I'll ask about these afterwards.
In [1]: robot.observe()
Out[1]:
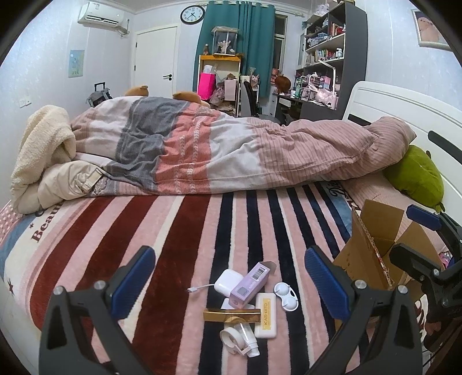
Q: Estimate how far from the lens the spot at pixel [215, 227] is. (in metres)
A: That's 0.410 m.
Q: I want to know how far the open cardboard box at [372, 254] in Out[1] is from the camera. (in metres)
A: The open cardboard box at [372, 254] in Out[1] sits about 0.170 m away.
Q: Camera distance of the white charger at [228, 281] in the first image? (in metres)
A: Roughly 0.282 m.
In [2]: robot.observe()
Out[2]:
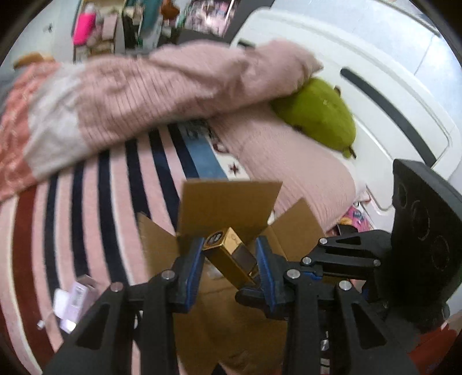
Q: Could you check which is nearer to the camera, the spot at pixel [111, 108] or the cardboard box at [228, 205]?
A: The cardboard box at [228, 205] sits closer.
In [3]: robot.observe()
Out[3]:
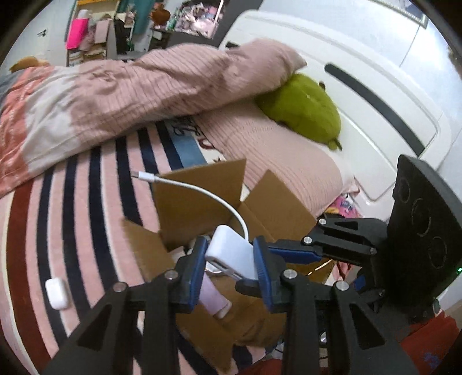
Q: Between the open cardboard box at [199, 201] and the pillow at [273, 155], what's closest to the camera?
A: The open cardboard box, it seems.
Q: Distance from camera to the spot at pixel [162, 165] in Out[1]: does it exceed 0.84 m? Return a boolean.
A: false
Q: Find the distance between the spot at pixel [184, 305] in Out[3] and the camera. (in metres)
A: Depth: 0.062 m.
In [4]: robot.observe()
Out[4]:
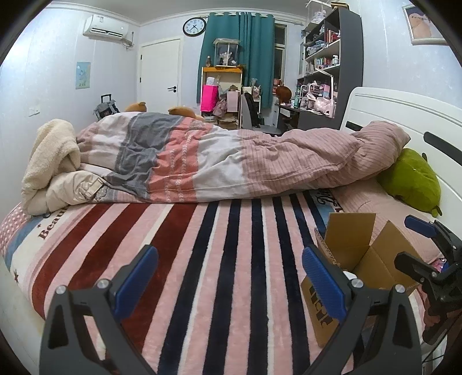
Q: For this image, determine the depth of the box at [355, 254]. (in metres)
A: Looks like 0.282 m.
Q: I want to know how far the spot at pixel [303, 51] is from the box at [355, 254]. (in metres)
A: About 2.851 m.
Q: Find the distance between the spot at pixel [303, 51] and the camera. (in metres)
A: Approximately 1.803 m.
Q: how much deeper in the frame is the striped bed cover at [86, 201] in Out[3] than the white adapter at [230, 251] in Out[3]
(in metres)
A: Estimated 0.167 m.
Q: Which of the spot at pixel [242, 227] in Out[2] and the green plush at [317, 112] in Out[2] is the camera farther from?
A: The green plush at [317, 112] in Out[2] lies farther out.
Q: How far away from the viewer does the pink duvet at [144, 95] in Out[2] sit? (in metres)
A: The pink duvet at [144, 95] in Out[2] sits about 0.306 m away.
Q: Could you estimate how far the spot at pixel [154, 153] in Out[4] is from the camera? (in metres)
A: The depth is 0.563 m.
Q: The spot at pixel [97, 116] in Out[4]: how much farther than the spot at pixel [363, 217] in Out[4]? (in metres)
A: I'd say 1.357 m.
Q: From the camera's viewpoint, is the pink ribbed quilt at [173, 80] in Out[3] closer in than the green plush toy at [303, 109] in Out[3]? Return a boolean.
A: true
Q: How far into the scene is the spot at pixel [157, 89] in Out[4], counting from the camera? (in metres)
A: Depth: 2.591 m.
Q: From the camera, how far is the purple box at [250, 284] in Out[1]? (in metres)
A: Roughly 0.253 m.
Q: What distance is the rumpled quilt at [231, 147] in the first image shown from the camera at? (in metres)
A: 0.516 m from the camera.
